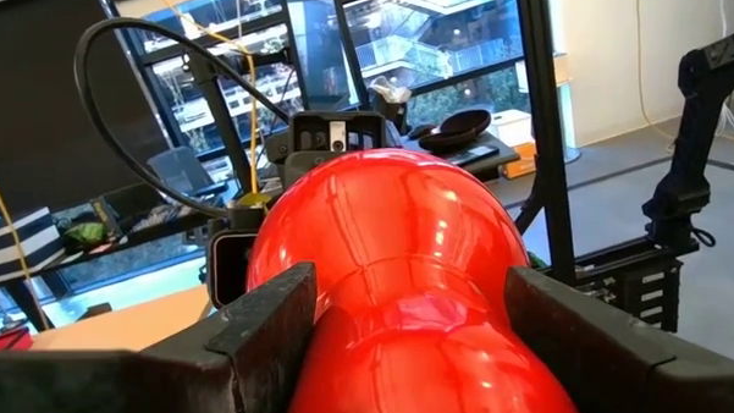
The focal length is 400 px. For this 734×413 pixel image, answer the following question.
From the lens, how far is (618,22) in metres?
2.767

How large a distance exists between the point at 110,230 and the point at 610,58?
338.0 cm

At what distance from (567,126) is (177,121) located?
9.952 feet

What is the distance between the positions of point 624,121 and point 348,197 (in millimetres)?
3549

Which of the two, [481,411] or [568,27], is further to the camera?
[568,27]

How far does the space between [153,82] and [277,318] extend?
3485 millimetres

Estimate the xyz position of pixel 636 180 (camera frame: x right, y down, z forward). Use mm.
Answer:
(1714, -166, 2486)

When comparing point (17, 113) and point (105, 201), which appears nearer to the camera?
point (105, 201)

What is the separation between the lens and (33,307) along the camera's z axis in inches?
81.05

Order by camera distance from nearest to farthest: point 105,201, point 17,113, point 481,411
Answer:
1. point 481,411
2. point 105,201
3. point 17,113

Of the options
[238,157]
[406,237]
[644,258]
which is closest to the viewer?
[406,237]

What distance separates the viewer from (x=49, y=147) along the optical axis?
2.840 m

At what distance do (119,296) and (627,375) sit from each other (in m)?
3.609

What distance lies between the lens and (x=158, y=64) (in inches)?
118.37

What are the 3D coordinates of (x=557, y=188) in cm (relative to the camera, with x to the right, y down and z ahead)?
(34.4, -3.2, 71.1)

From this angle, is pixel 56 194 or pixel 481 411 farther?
pixel 56 194

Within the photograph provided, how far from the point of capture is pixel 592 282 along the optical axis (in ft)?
2.542

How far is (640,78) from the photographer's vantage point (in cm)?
289.2

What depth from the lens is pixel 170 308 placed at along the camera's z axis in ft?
3.443

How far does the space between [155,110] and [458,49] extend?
235.7 centimetres

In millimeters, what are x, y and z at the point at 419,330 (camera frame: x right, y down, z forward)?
(11, 25, 79)

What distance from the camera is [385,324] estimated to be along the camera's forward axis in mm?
84

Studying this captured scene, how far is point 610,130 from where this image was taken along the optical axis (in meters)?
3.015
